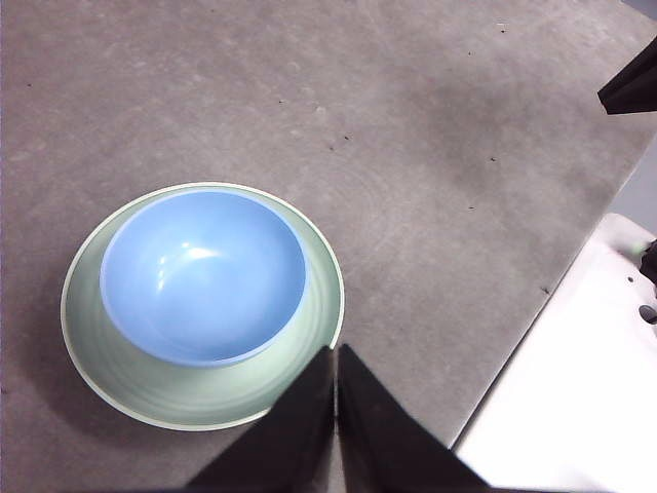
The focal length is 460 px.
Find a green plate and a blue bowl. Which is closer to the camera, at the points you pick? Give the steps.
Green plate: at (162, 394), depth ≈ 31.5 cm
Blue bowl: at (203, 276), depth ≈ 37.1 cm
Compare the depths: 31.5 < 37.1
Closer: green plate
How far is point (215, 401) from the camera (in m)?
0.326
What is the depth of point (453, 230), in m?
0.455
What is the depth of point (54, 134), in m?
0.423
